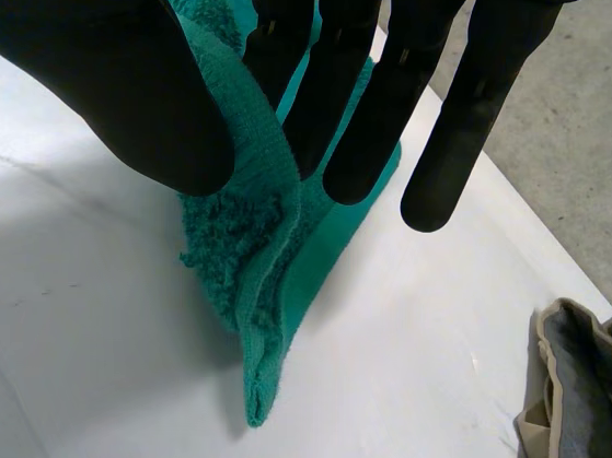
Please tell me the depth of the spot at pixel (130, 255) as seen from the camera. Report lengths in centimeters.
Somewhere near 13.6 cm.
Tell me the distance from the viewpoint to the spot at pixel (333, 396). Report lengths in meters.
Close to 0.160 m.
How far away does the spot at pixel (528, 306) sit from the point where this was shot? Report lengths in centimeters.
Approximately 33.0 cm.
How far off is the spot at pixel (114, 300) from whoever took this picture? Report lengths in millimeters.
It's about 125 mm away.
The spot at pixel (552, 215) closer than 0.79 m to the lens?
yep
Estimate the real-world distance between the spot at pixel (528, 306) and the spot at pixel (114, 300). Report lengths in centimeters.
Roughly 30.5 cm.
